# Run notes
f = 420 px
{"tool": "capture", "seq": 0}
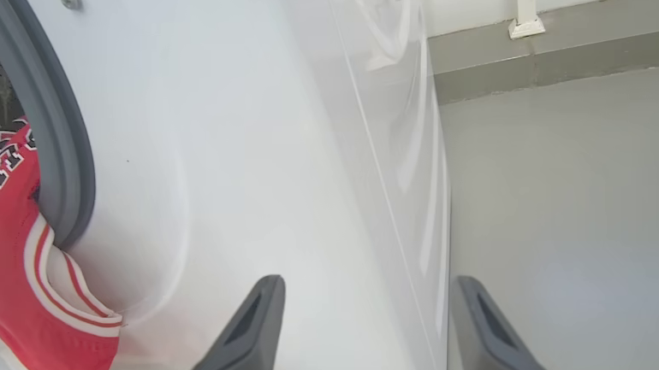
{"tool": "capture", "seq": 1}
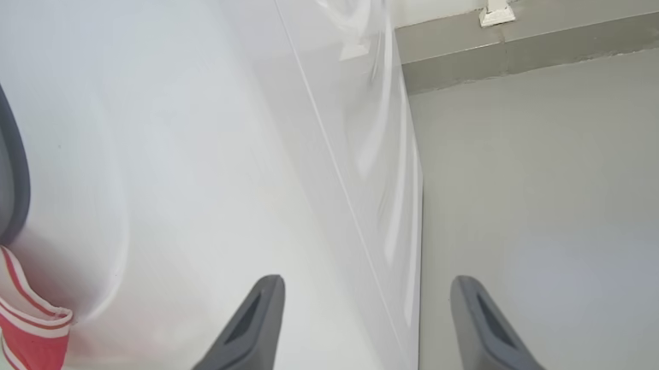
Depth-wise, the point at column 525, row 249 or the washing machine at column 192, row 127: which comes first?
washing machine at column 192, row 127
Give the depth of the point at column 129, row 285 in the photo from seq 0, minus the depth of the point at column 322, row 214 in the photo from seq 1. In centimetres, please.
9.6
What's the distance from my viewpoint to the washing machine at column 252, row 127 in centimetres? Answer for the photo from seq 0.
17.5
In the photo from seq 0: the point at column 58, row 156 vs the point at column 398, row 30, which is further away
point at column 398, row 30
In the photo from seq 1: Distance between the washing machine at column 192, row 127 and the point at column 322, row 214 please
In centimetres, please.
6.9
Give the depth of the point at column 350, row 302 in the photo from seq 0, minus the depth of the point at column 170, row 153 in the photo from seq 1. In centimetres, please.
5.3
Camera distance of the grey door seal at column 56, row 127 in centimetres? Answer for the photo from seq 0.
22.2
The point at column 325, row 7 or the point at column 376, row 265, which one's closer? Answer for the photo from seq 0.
point at column 325, row 7
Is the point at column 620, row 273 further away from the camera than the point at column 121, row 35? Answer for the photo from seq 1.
yes
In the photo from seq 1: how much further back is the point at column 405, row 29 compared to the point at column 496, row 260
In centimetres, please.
43.1
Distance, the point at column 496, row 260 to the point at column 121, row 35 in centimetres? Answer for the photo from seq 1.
46.2
